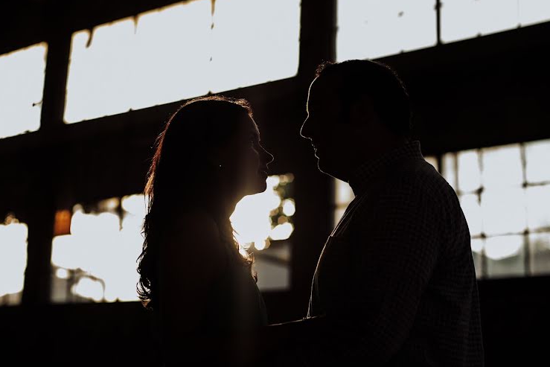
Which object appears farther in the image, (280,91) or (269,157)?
(280,91)

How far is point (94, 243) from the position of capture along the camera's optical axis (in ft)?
34.4

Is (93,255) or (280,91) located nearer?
(280,91)

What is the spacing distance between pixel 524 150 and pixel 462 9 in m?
1.60

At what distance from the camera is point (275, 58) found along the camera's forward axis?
359 inches

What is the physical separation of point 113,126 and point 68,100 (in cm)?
139

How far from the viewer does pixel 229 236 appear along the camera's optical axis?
202cm

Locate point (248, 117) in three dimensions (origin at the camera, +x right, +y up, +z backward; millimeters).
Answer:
(-76, 192, -2165)

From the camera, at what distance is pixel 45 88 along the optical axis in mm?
11501

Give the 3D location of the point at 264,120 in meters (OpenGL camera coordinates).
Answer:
(-0.13, 0.75, -8.98)

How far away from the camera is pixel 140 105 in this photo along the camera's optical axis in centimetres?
1023

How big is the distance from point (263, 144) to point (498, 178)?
9.42 feet

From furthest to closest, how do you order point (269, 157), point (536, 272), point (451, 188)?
point (536, 272), point (269, 157), point (451, 188)

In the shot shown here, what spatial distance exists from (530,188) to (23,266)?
7.58 metres

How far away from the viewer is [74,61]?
37.2 feet

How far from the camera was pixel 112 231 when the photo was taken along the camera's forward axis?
10313mm

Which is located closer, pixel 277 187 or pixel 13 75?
pixel 277 187

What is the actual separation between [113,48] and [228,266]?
31.0ft

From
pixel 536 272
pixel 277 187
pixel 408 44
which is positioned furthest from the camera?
pixel 277 187

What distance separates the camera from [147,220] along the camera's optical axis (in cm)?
200

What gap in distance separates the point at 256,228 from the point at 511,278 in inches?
144

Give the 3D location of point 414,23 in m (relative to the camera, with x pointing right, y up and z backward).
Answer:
(1.49, 1.71, -7.98)

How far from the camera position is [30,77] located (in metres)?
11.9
